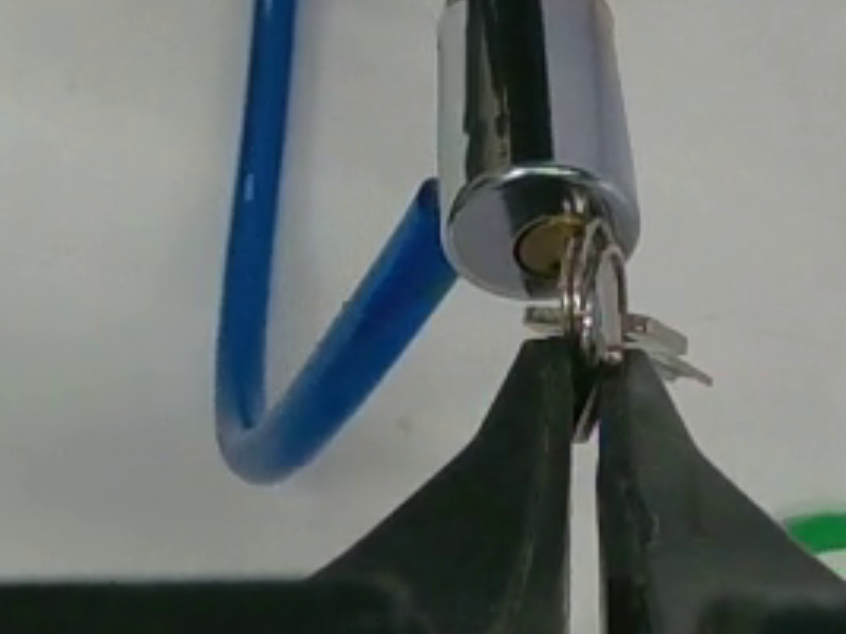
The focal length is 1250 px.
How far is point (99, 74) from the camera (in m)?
0.32
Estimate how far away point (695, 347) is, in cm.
40.3
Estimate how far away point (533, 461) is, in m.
0.10
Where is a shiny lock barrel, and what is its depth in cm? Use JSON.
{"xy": [537, 150], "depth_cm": 15.1}
